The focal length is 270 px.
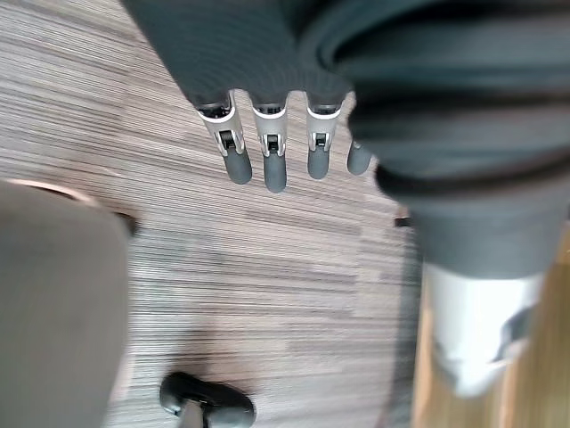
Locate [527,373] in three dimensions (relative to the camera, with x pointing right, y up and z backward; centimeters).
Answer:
(38.4, -24.7, -43.6)

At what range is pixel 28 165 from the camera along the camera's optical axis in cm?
41.3

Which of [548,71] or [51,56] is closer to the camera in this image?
[548,71]

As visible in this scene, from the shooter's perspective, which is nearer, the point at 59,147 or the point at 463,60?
the point at 463,60

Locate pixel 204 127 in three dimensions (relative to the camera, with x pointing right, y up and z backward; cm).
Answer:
(-17.0, 18.2, -51.7)

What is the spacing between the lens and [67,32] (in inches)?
17.07

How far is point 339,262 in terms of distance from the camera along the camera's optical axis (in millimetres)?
631

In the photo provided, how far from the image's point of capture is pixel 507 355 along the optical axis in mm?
94

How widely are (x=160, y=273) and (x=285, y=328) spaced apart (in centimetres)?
27.8

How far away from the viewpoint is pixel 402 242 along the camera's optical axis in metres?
0.702

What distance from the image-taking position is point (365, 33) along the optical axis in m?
0.049

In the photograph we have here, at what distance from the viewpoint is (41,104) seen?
1.379 feet

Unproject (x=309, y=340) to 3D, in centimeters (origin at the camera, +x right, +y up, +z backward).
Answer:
(3.7, -26.4, -60.1)

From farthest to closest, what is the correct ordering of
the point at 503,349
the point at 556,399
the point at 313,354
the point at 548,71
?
the point at 313,354 > the point at 556,399 > the point at 503,349 > the point at 548,71

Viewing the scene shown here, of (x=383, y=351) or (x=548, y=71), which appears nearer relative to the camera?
(x=548, y=71)

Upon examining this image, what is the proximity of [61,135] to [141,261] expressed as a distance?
23.7 centimetres

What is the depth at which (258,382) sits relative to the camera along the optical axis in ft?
1.835

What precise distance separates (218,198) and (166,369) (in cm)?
33.1

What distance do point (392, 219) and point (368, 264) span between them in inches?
5.26

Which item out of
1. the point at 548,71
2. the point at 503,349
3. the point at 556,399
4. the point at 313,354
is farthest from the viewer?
the point at 313,354

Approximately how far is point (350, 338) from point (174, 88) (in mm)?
647

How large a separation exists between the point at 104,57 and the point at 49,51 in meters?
0.078

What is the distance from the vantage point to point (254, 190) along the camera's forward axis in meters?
0.554
